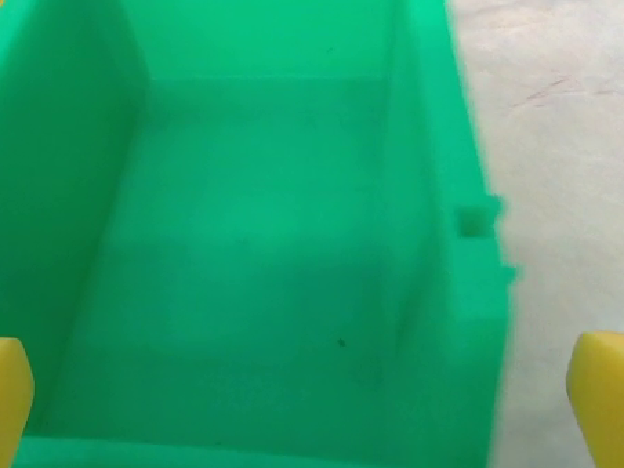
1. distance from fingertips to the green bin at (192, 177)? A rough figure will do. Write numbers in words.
Twelve centimetres
